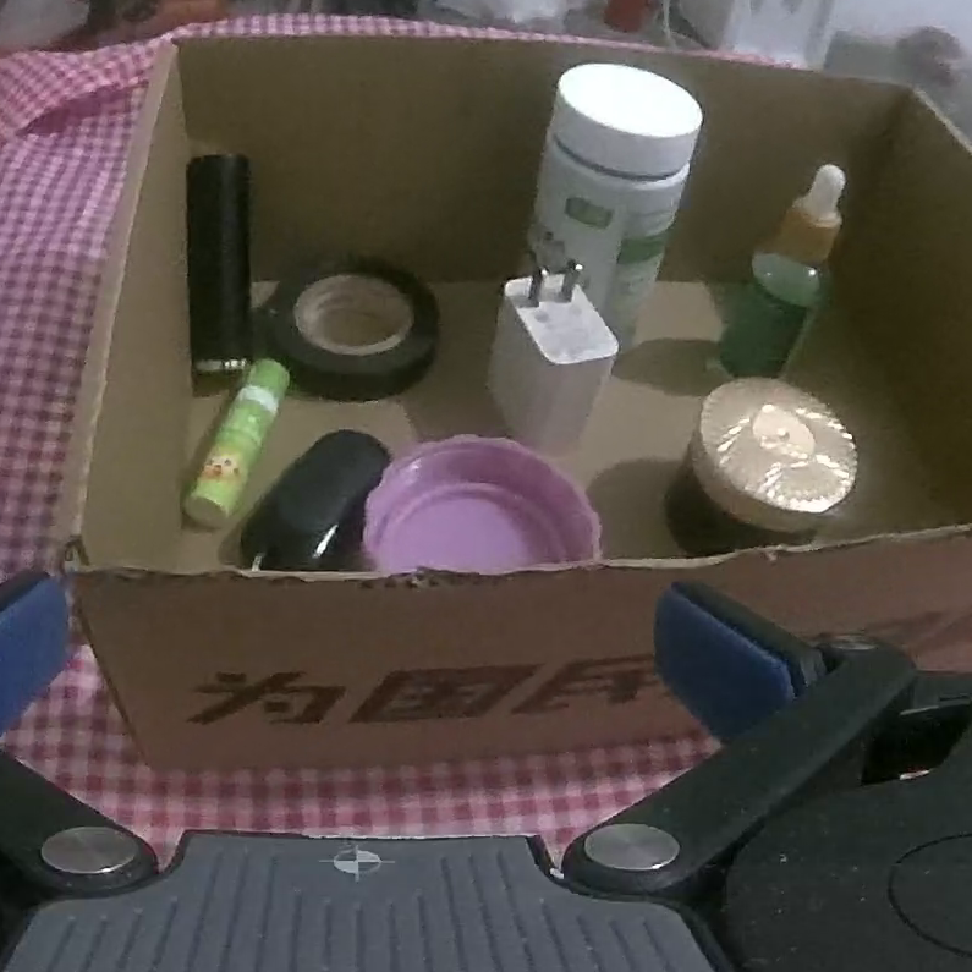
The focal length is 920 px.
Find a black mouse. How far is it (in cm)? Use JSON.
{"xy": [314, 498], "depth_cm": 27.8}
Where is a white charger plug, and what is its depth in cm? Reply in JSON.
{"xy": [549, 351], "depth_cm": 28.3}
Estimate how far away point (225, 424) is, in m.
0.296
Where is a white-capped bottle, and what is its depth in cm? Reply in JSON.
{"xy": [615, 175], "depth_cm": 28.3}
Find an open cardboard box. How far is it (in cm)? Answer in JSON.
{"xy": [583, 644], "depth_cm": 17.9}
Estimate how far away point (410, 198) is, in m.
0.343
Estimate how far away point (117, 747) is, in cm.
23.1
